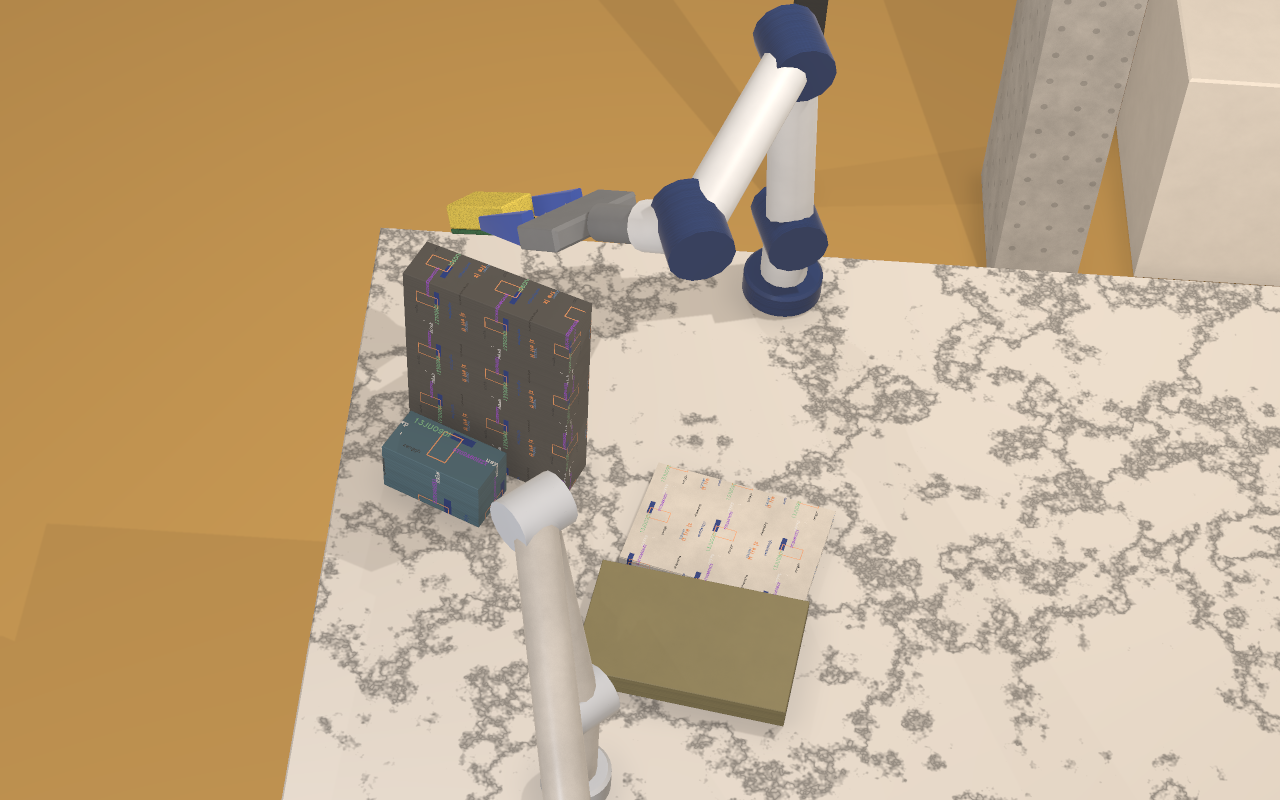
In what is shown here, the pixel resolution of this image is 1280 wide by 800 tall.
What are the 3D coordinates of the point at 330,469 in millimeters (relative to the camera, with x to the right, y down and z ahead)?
(-472, 106, 3652)

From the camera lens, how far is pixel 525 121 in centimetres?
417.9

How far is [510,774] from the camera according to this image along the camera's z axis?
100.14 inches

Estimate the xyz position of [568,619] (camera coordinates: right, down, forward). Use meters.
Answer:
(-0.067, 0.206, 2.248)

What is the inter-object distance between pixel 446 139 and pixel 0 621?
119.2 centimetres

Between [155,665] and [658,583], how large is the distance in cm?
103.0

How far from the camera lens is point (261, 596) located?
11.457ft

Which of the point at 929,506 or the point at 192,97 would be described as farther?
the point at 192,97

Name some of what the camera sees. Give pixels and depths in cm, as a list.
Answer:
- book [727,534]: 275.3 cm

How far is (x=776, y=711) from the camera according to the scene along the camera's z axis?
257.8 cm

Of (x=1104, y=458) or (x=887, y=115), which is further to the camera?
(x=887, y=115)

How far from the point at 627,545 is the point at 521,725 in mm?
266

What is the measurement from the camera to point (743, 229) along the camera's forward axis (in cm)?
402.7

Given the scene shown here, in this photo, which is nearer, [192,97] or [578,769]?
[578,769]

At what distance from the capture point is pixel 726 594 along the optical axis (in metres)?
2.674

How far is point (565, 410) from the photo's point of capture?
8.769ft

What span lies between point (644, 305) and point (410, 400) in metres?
0.363

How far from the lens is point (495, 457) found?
8.975 feet
